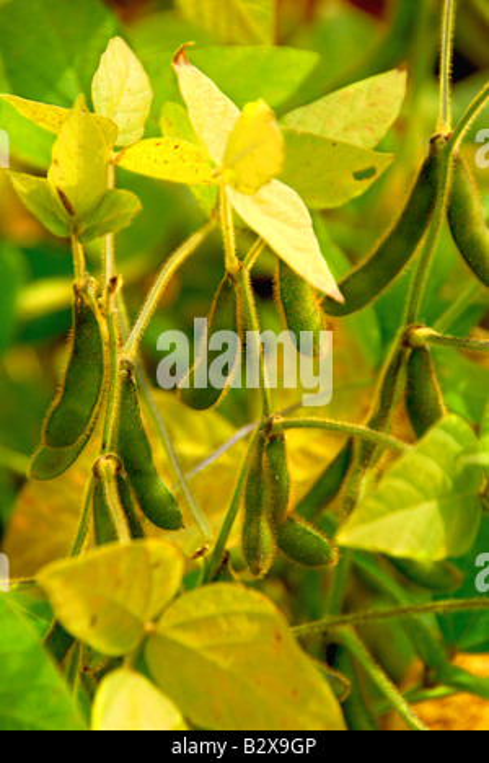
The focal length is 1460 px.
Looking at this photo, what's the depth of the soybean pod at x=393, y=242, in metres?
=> 0.409
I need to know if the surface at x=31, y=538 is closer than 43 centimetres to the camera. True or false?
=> False
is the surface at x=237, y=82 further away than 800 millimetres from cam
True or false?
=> False
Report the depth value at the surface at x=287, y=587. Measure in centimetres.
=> 56.1
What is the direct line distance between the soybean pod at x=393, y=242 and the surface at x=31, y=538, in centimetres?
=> 20.3
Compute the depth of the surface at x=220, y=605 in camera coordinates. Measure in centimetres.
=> 33.7
